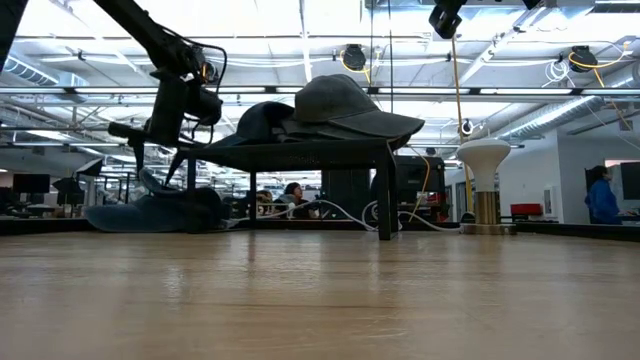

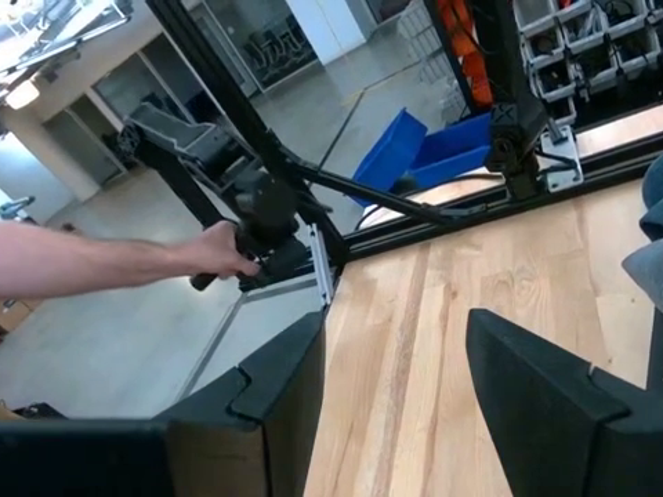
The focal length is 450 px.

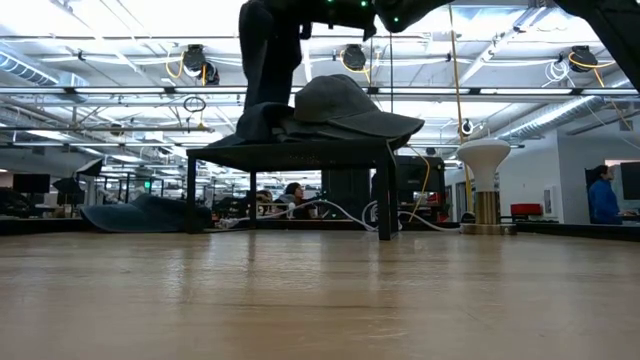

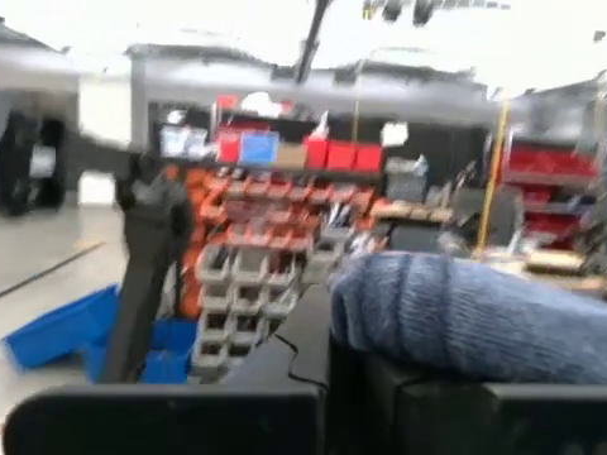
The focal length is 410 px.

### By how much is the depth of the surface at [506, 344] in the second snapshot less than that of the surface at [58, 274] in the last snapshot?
140.8 in.

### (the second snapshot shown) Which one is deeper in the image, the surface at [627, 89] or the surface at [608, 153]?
The surface at [627, 89].

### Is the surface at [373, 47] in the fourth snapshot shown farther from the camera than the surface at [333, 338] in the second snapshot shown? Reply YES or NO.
YES.

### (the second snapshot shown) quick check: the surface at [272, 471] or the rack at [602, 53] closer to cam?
The surface at [272, 471].

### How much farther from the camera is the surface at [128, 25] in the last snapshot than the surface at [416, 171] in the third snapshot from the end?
86.0 in.

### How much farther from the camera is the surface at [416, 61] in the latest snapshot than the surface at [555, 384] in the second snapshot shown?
190.7 in.

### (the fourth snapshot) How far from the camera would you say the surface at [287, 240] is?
About 86.2 in.

